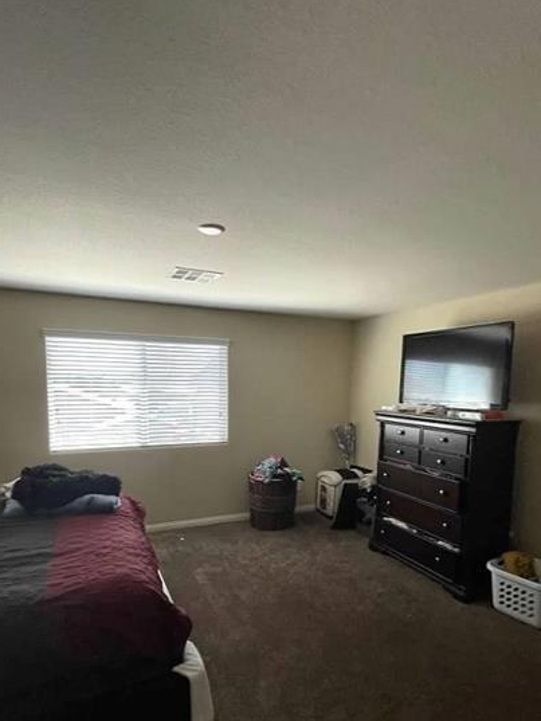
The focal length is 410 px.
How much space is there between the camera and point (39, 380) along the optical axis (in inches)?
144

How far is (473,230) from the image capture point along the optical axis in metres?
2.24

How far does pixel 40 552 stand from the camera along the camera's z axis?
1.75 m

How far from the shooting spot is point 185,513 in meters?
4.15

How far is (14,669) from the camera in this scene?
3.85ft

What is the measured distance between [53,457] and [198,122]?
330cm

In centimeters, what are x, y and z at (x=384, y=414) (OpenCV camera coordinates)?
(102, 51, 367)

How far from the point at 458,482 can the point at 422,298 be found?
172 cm

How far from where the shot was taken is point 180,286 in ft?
11.3

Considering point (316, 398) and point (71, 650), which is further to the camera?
point (316, 398)

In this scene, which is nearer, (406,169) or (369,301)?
(406,169)

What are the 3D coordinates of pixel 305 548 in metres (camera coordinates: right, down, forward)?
(0.33, 1.77, 3.62)

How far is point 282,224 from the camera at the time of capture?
2.17m

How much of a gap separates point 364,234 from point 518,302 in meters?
1.78

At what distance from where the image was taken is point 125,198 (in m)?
1.89

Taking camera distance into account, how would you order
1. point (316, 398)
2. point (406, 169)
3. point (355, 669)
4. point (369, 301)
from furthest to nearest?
point (316, 398) > point (369, 301) > point (355, 669) > point (406, 169)

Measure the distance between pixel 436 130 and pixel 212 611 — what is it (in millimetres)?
2746

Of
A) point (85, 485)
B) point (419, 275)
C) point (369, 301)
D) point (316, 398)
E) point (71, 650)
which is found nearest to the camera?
point (71, 650)

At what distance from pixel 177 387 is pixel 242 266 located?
1798 millimetres

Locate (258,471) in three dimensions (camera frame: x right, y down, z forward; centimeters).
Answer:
(-13, 119, 418)

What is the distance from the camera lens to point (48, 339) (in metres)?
3.73

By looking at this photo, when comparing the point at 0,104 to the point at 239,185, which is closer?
the point at 0,104

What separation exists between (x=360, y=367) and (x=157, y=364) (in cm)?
235
